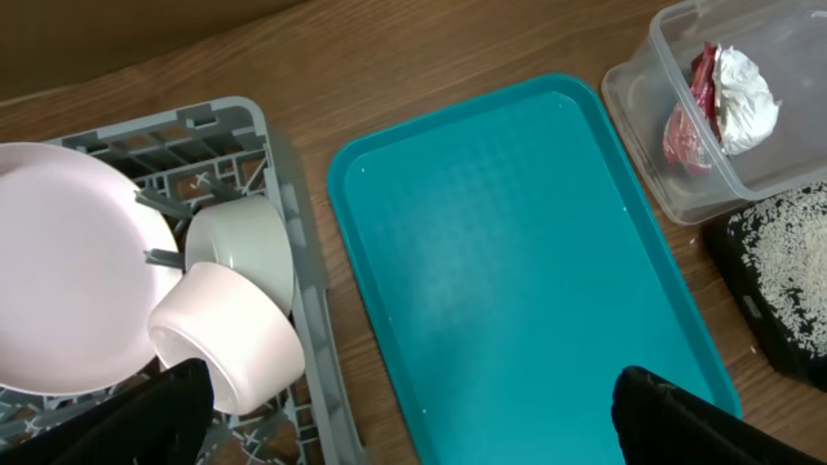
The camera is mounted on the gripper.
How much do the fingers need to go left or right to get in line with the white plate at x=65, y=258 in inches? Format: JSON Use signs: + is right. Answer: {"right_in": -10.7}
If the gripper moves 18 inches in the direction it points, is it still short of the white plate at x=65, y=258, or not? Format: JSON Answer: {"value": false}
